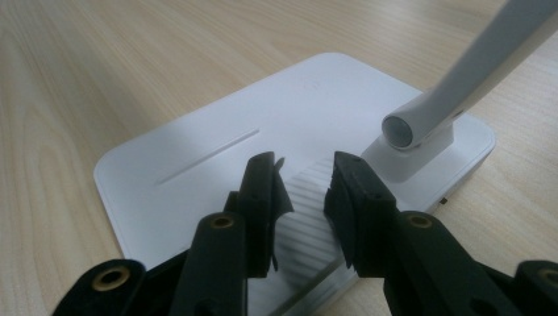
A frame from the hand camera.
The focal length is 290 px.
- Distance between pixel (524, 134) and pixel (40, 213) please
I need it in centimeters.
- 26.4cm.
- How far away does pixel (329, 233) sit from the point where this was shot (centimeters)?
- 10.3cm.
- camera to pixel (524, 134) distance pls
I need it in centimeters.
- 16.4cm.
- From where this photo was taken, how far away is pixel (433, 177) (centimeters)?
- 12.2cm.
